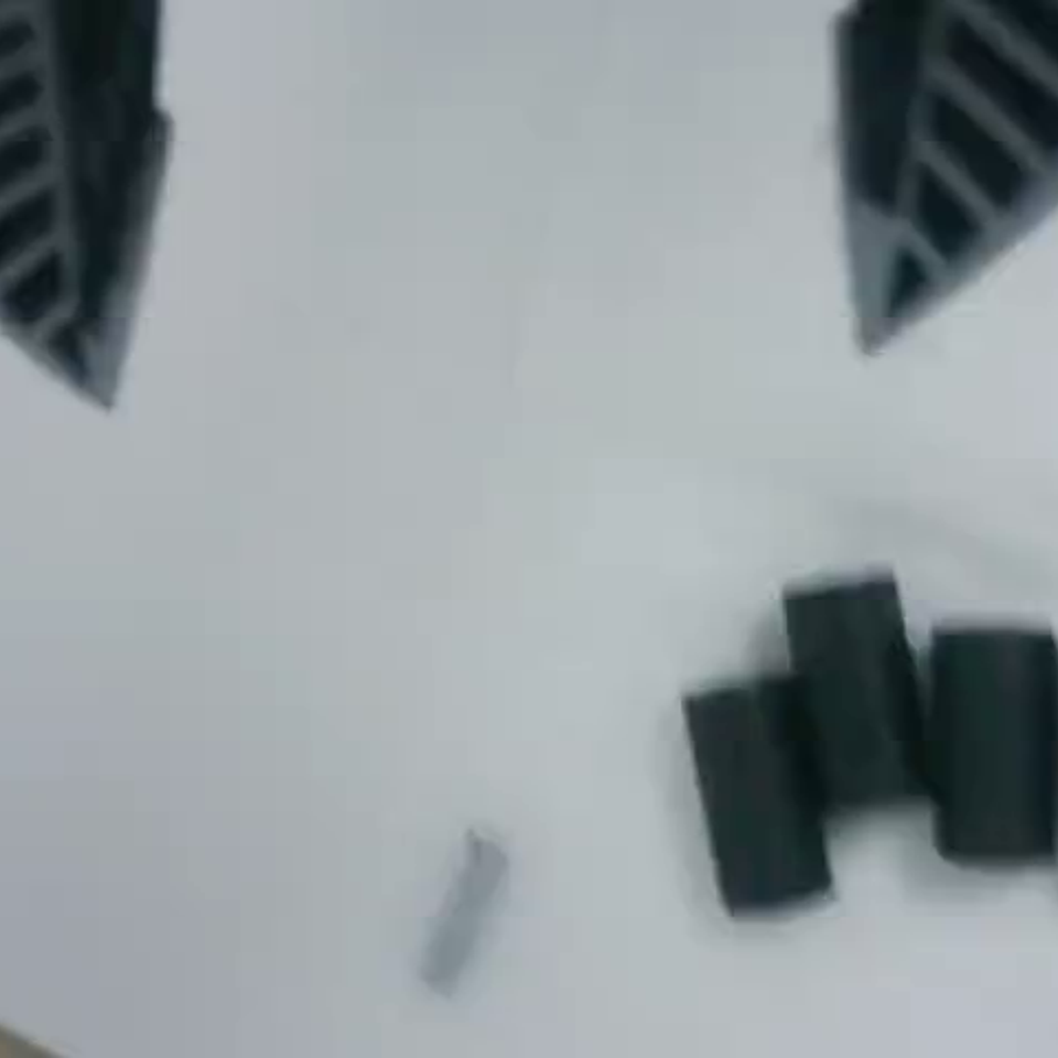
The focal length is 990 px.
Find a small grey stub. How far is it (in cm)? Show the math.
Position in the image: (457, 909)
Edges: (433, 989), (494, 838)
Apparent span = √((494 - 433)² + (989 - 838)²) = 163 px
Physical span ≈ 4.6 cm
Distance = focal length × physical span / apparent span = 990 × 4.6 / 163 = 27.9 cm
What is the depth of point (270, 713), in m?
0.30
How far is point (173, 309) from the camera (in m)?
0.31
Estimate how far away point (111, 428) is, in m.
0.30
